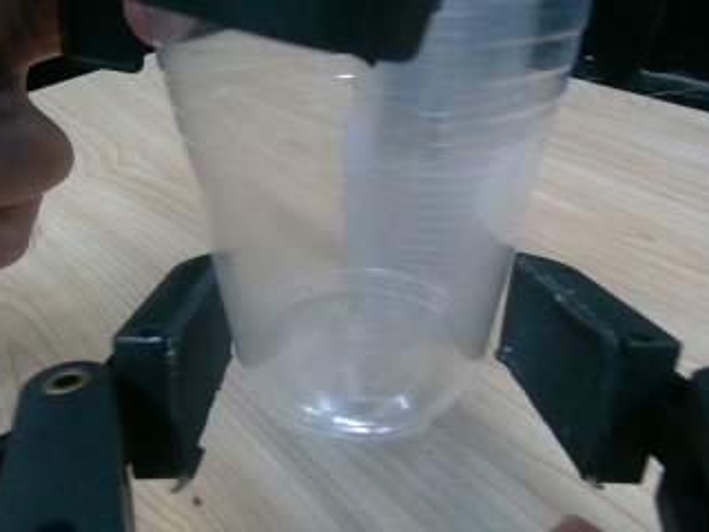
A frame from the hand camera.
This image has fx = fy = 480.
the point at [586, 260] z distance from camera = 10.5 inches
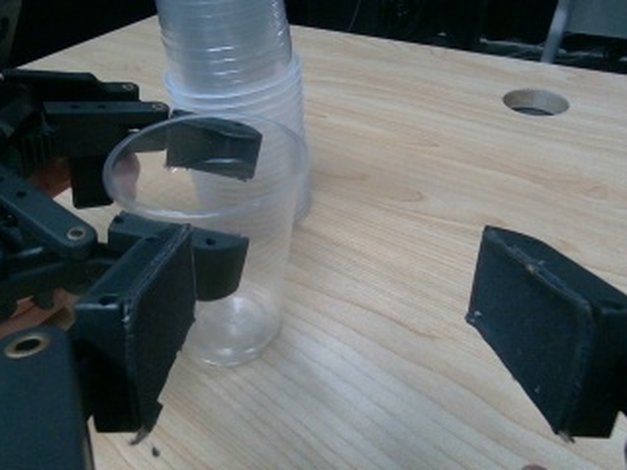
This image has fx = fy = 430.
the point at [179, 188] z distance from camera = 7.0 inches
